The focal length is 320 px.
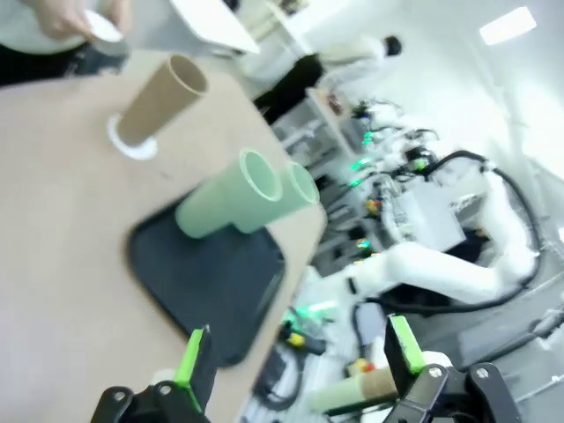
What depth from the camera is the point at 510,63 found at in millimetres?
2485

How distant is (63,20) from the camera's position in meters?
0.384

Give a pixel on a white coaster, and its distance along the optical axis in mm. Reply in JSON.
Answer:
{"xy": [133, 148], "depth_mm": 495}

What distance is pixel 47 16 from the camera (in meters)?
0.367

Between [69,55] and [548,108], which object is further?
[548,108]

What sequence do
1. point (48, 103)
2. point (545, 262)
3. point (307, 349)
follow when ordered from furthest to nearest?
1. point (545, 262)
2. point (307, 349)
3. point (48, 103)

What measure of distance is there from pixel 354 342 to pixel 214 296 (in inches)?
33.33

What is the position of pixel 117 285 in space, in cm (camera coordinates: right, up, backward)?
(-20.9, -8.8, -36.6)

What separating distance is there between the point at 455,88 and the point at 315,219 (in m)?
4.056

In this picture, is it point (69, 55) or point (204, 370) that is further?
point (69, 55)

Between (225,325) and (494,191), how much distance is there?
33.08 inches

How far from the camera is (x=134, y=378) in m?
0.318

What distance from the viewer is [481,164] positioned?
2.707ft

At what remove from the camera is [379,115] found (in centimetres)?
214.0

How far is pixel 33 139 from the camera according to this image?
0.335m

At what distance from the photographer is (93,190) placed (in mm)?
397

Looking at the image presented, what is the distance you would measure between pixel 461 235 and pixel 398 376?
2253 millimetres

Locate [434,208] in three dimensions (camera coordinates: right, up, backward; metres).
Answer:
(1.138, 0.061, -2.214)
